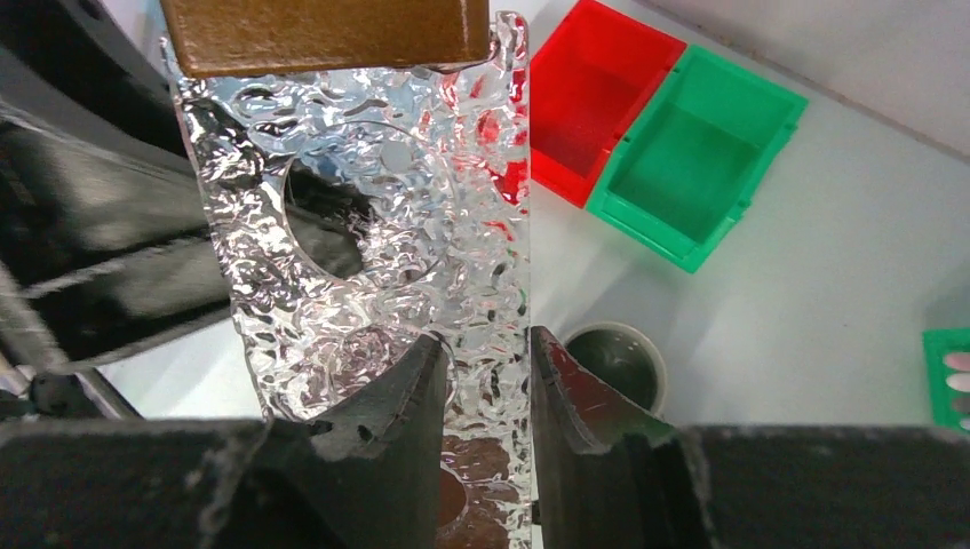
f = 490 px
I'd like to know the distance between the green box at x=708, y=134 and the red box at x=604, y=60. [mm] Close to 138 mm.
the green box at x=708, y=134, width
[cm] Looks like 11.9 cm.
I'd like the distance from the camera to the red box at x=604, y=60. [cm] Maybe 53.6 cm.
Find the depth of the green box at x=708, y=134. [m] It's 0.514 m away.
